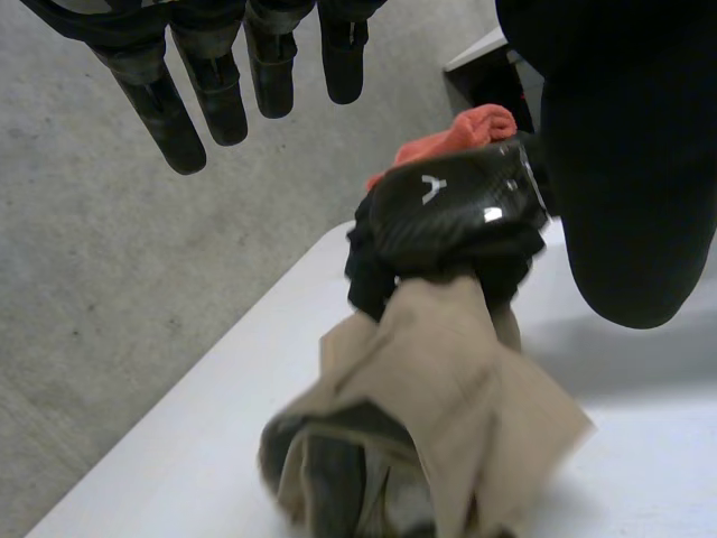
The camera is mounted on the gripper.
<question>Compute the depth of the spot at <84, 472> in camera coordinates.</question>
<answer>I'd estimate 57 centimeters.</answer>
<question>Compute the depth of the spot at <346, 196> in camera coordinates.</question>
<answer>I'd estimate 108 centimeters.</answer>
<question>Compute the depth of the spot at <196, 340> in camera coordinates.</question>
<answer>I'd estimate 72 centimeters.</answer>
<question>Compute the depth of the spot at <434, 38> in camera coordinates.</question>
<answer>I'd estimate 162 centimeters.</answer>
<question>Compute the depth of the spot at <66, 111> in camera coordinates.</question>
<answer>I'd estimate 61 centimeters.</answer>
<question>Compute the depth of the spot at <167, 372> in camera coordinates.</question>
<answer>I'd estimate 67 centimeters.</answer>
